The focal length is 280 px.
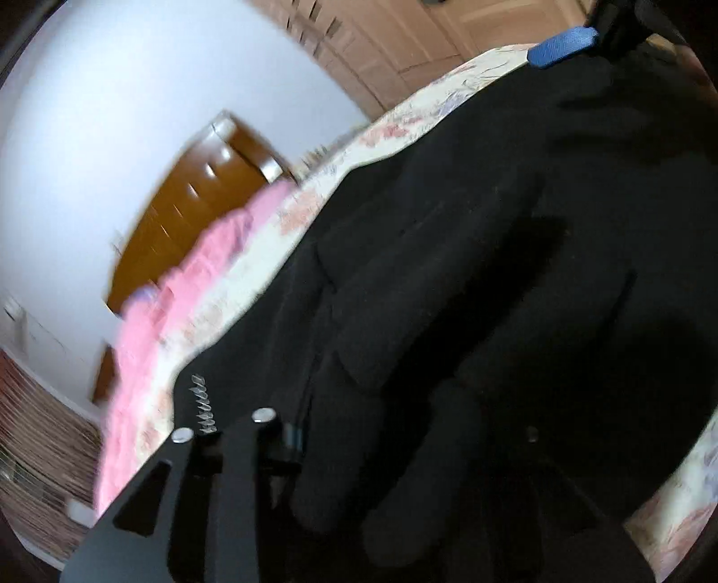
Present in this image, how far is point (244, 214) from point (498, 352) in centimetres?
143.6

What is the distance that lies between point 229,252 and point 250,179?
0.66 metres

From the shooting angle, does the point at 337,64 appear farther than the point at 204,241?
No

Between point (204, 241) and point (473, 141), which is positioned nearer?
point (473, 141)

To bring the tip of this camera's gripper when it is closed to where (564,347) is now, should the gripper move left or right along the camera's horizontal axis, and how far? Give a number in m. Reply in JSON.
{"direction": "right", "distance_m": 0.072}

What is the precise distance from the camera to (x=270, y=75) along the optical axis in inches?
48.67

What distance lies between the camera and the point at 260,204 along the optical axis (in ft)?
4.42

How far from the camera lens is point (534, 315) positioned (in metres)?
0.09

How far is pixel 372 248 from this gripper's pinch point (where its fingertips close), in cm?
8.3

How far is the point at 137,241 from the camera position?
1480mm

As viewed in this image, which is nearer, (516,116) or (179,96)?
(516,116)

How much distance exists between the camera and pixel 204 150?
1326 mm

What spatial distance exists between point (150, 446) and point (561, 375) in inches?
20.82

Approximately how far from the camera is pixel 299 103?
1.40 meters

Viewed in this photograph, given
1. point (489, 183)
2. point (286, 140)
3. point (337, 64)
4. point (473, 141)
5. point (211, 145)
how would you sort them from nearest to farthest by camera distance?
point (489, 183) < point (473, 141) < point (337, 64) < point (211, 145) < point (286, 140)

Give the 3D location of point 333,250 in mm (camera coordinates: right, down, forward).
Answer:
(-18, -32, 201)

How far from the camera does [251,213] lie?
135.3 centimetres

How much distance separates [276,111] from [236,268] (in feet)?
4.92

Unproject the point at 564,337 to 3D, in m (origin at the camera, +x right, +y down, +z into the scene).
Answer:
(0.073, 0.015, 0.077)

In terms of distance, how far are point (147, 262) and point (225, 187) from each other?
81.1cm

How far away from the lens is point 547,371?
7.6cm

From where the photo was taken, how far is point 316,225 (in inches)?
9.27

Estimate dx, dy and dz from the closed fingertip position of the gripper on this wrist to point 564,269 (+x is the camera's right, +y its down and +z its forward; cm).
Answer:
(8.5, -4.5, -4.1)

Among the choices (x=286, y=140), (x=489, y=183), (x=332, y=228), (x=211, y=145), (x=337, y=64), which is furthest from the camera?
(x=286, y=140)

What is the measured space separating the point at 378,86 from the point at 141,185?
1.64 m

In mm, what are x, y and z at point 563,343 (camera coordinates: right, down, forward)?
(72, 17, 77)

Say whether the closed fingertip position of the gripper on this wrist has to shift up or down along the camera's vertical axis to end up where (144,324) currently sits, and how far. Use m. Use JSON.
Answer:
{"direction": "down", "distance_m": 0.112}
